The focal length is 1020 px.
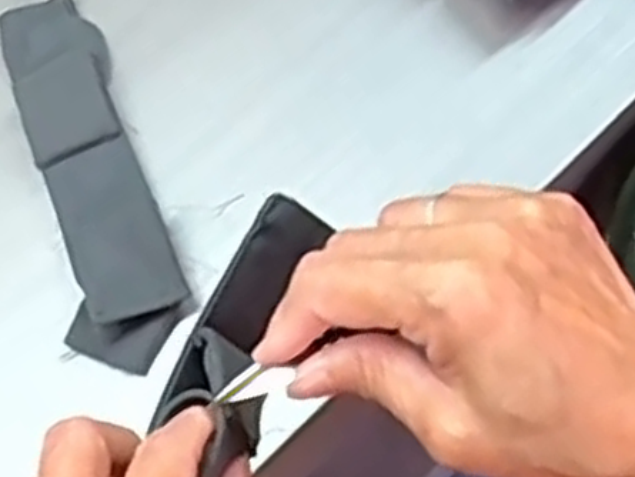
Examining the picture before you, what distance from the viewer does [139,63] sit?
0.549 metres

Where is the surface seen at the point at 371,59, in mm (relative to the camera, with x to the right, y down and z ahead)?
(29, -96, 540)

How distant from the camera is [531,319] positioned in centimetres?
27.3

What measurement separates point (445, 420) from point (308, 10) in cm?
32.4

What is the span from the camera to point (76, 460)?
29.7 cm

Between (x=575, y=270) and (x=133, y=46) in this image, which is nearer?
(x=575, y=270)

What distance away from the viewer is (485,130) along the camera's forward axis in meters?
0.518

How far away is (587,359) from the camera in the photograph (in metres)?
0.274

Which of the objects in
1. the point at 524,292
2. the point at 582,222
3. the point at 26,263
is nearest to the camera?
the point at 524,292

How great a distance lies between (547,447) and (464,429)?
0.075ft

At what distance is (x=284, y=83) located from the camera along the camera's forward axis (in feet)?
1.782

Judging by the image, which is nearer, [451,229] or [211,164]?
[451,229]

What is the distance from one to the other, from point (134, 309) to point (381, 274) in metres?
0.226

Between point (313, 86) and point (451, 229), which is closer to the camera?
point (451, 229)

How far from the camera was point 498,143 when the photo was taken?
20.23 inches

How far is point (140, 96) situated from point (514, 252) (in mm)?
311

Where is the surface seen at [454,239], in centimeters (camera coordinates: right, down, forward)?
(3.9, 0.0, 28.7)

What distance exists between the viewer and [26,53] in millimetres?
542

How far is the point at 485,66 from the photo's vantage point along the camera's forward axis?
1.724 ft

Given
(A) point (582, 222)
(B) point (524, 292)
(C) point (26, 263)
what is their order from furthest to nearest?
(C) point (26, 263), (A) point (582, 222), (B) point (524, 292)

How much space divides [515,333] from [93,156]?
1.011 ft

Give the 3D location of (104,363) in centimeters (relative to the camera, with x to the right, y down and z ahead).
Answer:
(-10.1, 5.9, 49.2)

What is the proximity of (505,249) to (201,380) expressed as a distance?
0.362 feet
